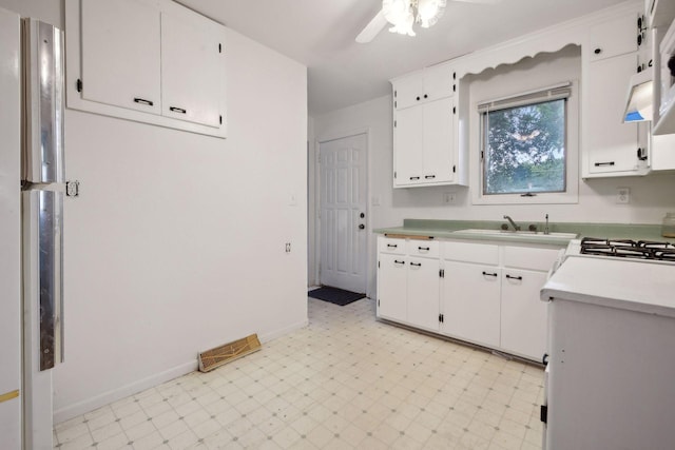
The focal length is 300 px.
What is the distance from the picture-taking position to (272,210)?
254cm

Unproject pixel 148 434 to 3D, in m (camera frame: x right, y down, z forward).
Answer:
(-0.92, 1.02, 1.48)

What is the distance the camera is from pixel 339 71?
2867mm

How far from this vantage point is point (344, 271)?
13.2 ft

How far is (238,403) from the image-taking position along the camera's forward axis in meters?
1.71

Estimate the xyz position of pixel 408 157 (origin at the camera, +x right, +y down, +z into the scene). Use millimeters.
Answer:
(683, -648, 2918)

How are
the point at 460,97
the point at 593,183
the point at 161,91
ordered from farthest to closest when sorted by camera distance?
the point at 460,97 → the point at 593,183 → the point at 161,91

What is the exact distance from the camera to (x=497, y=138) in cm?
274

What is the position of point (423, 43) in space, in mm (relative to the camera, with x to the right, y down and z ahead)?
(673, -1421, 2381)

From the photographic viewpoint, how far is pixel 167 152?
191 cm

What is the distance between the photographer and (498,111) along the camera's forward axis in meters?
2.72

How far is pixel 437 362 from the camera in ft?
7.09

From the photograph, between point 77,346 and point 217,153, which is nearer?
point 77,346

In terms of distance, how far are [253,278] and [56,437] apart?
1.32 meters

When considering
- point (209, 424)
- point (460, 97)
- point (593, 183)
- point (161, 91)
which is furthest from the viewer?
point (460, 97)

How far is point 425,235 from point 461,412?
130 centimetres

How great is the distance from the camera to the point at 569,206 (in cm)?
235

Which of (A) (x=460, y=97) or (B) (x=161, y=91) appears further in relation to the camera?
(A) (x=460, y=97)

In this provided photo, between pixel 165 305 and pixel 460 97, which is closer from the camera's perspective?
pixel 165 305

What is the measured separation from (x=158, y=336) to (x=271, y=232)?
1065 millimetres

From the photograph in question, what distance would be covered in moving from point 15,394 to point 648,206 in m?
3.25

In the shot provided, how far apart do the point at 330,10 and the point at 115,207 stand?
5.85 ft

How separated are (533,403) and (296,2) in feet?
9.05
